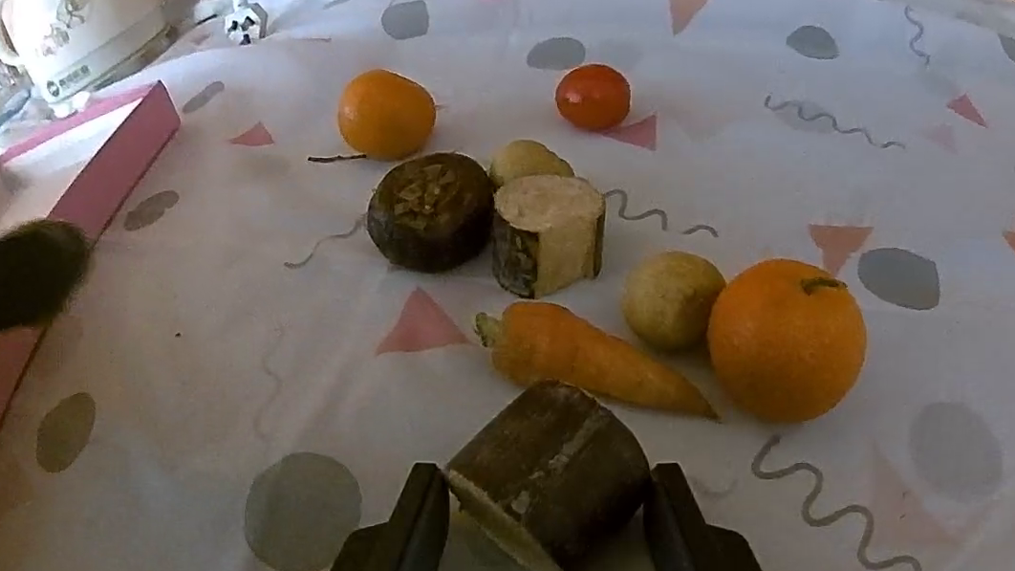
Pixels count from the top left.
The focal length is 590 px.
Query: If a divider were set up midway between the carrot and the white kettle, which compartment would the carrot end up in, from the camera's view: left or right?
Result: right
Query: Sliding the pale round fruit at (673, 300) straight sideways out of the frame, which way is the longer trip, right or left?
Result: left
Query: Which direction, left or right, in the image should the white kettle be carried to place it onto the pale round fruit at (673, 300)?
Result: right
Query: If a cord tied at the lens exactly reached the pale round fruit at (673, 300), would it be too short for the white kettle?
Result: yes
